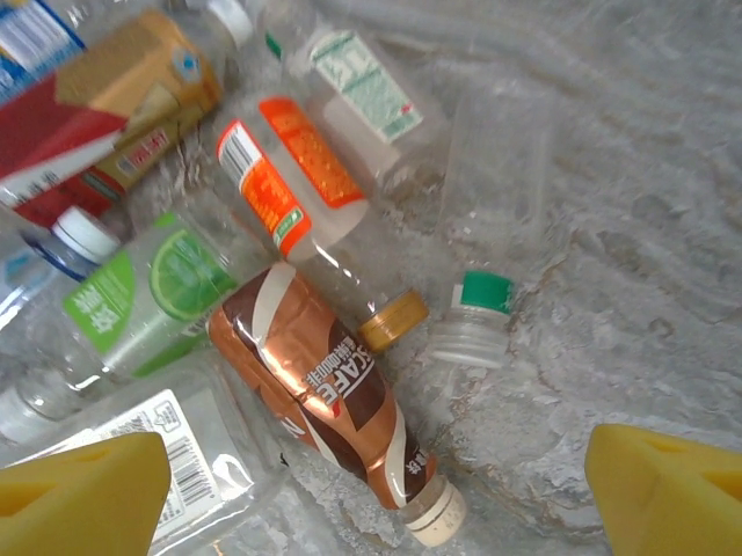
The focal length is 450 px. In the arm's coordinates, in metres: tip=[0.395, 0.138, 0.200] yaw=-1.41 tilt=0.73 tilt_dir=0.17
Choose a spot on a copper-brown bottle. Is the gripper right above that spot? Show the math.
Copper-brown bottle: pixel (325, 388)
Going straight down, the gripper lands at: (379, 429)
Offset right in the picture: about -0.026 m
Offset up in the picture: about 0.019 m
Picture right, in the arm's axes = (cos(yaw), sin(yaw)) = (cos(-1.41), sin(-1.41)) = (0.160, -0.987)
Picture up, in the arm's axes = (-sin(yaw), cos(yaw)) = (0.987, 0.160)
Move = offset right * picture right + offset up * picture up = -0.026 * (0.160, -0.987) + 0.019 * (0.987, 0.160) = (0.015, 0.029) m
New position = tip + move = (0.395, 0.138) + (0.015, 0.029) = (0.410, 0.167) m
Distance to move = sqrt(0.015^2 + 0.029^2) = 0.033 m
Lined up (within 0.02 m)? 0.033 >= 0.02, so no
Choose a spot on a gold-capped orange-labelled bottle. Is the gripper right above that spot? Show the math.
Gold-capped orange-labelled bottle: pixel (290, 185)
Going straight down, the gripper lands at: (379, 429)
Offset right in the picture: about -0.045 m
Offset up in the picture: about 0.123 m
Picture right, in the arm's axes = (cos(yaw), sin(yaw)) = (cos(-1.41), sin(-1.41)) = (0.160, -0.987)
Picture up, in the arm's axes = (-sin(yaw), cos(yaw)) = (0.987, 0.160)
Move = offset right * picture right + offset up * picture up = -0.045 * (0.160, -0.987) + 0.123 * (0.987, 0.160) = (0.114, 0.064) m
New position = tip + move = (0.395, 0.138) + (0.114, 0.064) = (0.509, 0.202) m
Distance to move = sqrt(0.114^2 + 0.064^2) = 0.131 m
Lined up (within 0.02 m)? 0.131 >= 0.02, so no
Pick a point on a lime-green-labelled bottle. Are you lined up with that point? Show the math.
Lime-green-labelled bottle: pixel (145, 295)
Going straight down, the gripper lands at: (379, 429)
Offset right in the picture: about -0.117 m
Offset up in the picture: about 0.066 m
Picture right, in the arm's axes = (cos(yaw), sin(yaw)) = (cos(-1.41), sin(-1.41)) = (0.160, -0.987)
Picture up, in the arm's axes = (-sin(yaw), cos(yaw)) = (0.987, 0.160)
Move = offset right * picture right + offset up * picture up = -0.117 * (0.160, -0.987) + 0.066 * (0.987, 0.160) = (0.046, 0.126) m
New position = tip + move = (0.395, 0.138) + (0.046, 0.126) = (0.441, 0.264) m
Distance to move = sqrt(0.046^2 + 0.126^2) = 0.134 m
Lined up (within 0.02 m)? 0.134 >= 0.02, so no
